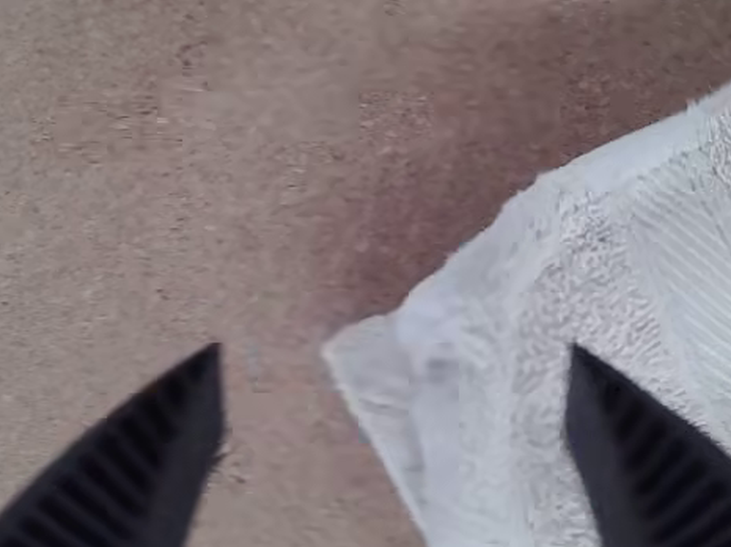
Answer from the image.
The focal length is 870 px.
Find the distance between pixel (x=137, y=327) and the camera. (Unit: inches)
7.3 inches

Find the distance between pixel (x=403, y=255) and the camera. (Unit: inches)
7.1 inches

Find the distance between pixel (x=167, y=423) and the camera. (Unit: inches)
4.6 inches

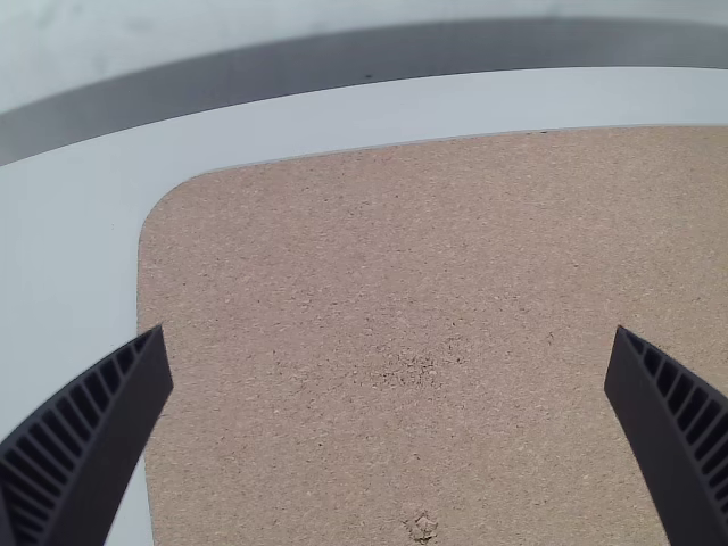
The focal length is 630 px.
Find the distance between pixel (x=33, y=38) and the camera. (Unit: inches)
20.3 inches

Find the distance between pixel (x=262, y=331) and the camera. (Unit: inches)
11.0 inches

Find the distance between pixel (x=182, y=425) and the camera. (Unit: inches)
10.3 inches

